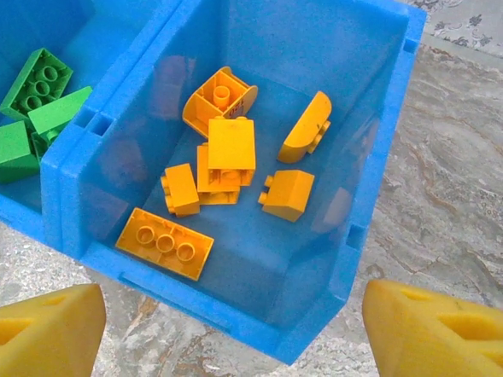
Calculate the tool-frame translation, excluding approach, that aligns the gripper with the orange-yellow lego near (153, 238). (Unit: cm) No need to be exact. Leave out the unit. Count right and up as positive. -6, -7
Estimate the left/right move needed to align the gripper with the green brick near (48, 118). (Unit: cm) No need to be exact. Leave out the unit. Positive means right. -13
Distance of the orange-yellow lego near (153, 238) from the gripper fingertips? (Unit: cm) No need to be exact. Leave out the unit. 16
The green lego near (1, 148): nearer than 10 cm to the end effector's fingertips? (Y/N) N
